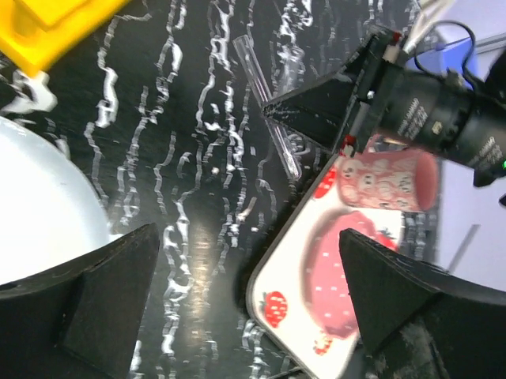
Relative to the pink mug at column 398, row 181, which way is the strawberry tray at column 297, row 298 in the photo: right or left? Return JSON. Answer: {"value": "left"}
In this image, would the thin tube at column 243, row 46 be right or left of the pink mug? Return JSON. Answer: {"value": "left"}
